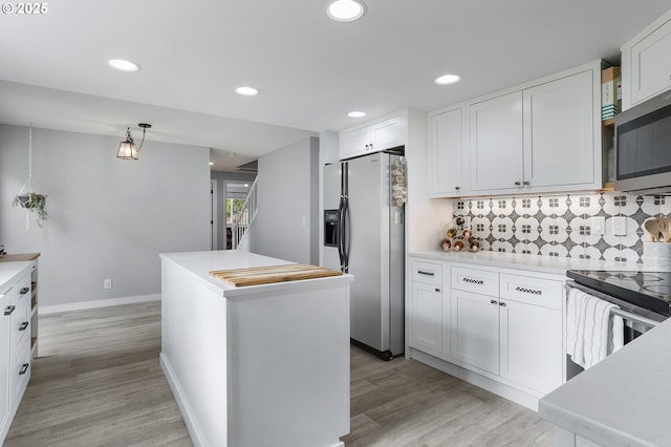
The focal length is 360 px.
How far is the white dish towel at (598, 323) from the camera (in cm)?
174.7
